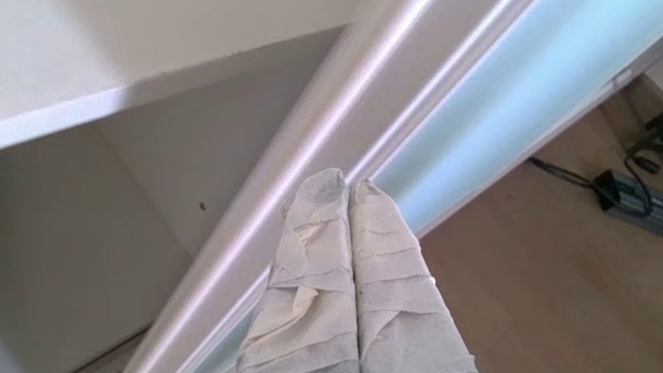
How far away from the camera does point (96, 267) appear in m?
0.726

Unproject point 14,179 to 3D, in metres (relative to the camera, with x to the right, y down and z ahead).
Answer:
(-0.410, -0.010, 0.734)

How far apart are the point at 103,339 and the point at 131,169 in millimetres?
238

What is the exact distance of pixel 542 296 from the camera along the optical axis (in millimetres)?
1231

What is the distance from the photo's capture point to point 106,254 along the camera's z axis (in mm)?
742

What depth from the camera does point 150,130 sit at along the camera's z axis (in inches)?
28.03

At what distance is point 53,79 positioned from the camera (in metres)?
0.253

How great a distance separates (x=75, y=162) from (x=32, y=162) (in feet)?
0.183

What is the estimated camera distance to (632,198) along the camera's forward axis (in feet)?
4.606

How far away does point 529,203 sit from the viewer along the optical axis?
135.0cm

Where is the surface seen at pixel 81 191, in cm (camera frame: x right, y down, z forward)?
(-33.7, 0.6, 77.2)

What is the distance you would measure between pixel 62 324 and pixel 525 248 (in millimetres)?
950

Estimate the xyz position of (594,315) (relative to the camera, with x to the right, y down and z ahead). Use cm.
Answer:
(54.3, 27.0, 126.1)

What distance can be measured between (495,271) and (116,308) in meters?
0.783

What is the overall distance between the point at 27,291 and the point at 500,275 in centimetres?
89.2

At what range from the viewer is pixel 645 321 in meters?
1.318

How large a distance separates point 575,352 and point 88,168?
3.171 feet

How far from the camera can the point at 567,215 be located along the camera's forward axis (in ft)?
4.544
